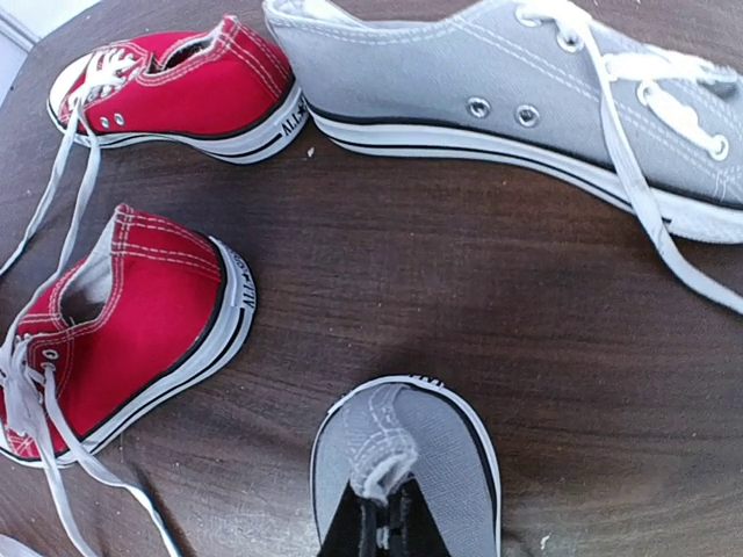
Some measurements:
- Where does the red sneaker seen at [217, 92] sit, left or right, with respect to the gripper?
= left
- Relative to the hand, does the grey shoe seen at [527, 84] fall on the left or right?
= right
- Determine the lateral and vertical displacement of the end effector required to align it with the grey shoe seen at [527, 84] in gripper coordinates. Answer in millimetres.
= right by 48, up by 100
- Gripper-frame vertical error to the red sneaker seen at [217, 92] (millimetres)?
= up by 100
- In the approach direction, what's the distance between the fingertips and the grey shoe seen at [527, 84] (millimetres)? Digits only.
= 67
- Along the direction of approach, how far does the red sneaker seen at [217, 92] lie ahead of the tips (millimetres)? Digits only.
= 104
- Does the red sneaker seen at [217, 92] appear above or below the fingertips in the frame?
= above
